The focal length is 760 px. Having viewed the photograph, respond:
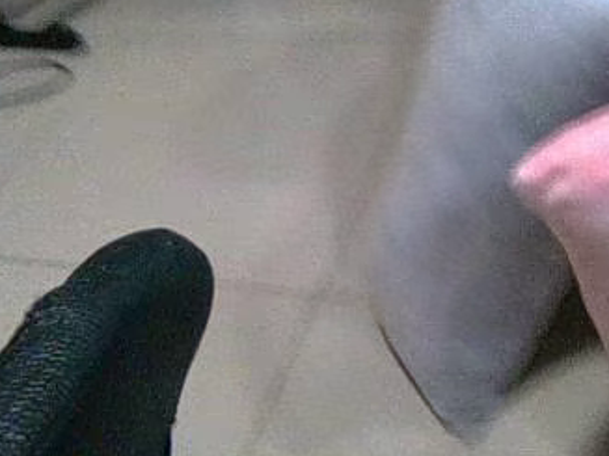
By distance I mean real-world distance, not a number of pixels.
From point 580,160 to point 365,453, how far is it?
399 millimetres

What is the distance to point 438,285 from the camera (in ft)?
2.087

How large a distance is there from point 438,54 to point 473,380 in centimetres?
28.2

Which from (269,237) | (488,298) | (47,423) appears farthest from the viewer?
(269,237)

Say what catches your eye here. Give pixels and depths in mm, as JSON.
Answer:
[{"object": "grey pillow", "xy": [511, 146], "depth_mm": 546}]

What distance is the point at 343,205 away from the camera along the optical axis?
0.931 metres

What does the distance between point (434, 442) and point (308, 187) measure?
1.303 feet

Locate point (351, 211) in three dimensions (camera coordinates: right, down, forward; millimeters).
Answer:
(59, -21, 919)

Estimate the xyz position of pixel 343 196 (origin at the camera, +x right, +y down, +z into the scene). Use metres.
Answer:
(0.051, -0.039, 0.942)

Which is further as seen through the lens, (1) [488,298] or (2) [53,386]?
(1) [488,298]

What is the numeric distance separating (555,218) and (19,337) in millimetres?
355

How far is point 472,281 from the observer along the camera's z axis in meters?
0.613

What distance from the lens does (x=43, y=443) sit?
63 mm

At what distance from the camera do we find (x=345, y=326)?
0.796 m

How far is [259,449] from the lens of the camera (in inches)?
28.05

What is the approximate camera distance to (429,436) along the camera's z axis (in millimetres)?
680

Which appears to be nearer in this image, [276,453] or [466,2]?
[466,2]

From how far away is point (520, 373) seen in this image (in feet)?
2.316
